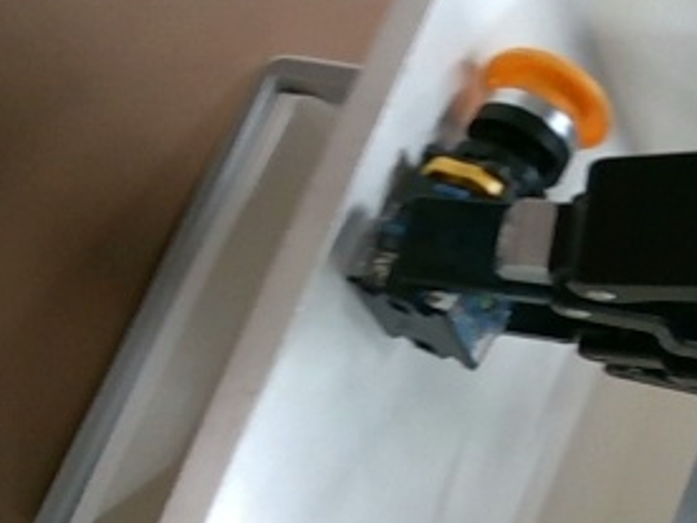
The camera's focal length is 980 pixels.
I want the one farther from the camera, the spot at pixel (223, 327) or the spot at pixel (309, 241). The spot at pixel (223, 327).
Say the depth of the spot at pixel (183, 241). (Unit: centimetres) 49.5 cm.
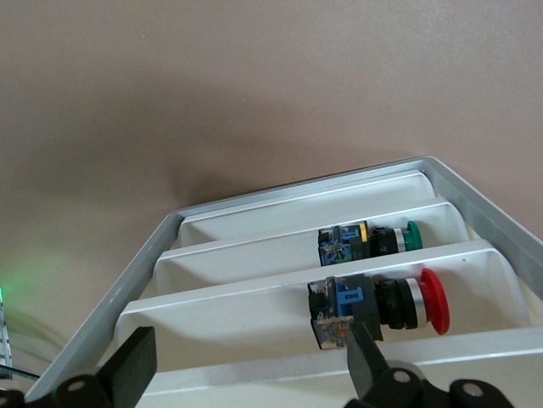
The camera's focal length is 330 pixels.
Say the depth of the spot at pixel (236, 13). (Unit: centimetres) 28.1 cm.
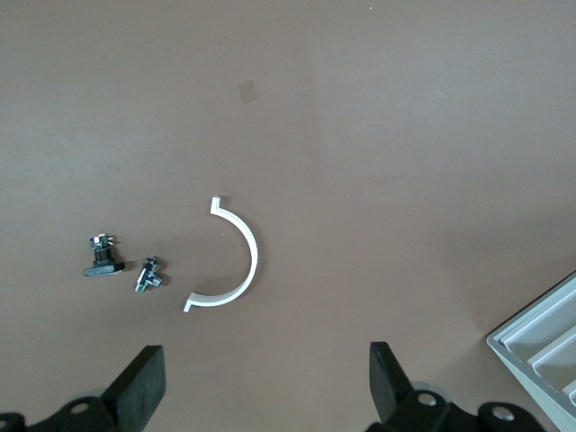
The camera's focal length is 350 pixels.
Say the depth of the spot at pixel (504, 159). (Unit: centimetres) 53.8 cm.
